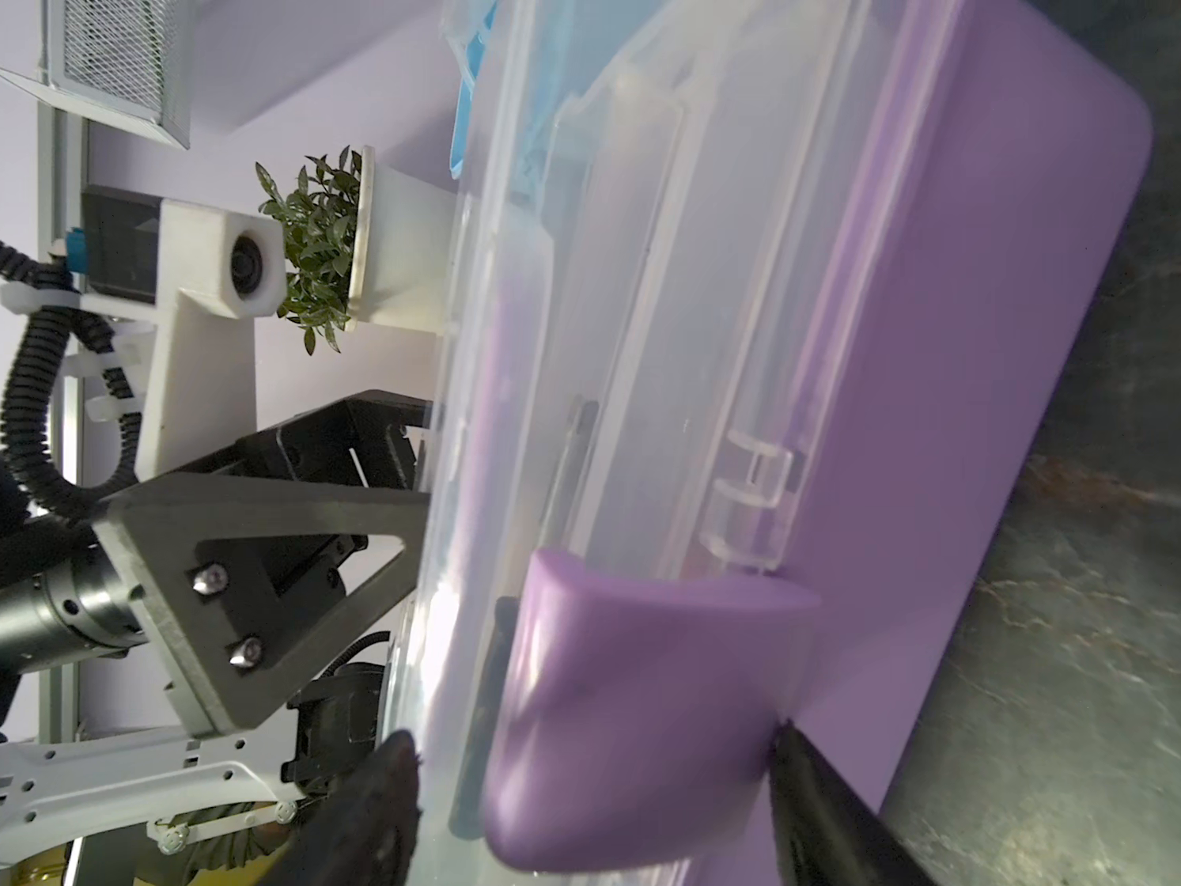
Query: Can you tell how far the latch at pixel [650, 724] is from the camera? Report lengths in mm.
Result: That's 82 mm.
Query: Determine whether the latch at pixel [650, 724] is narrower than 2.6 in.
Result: Yep
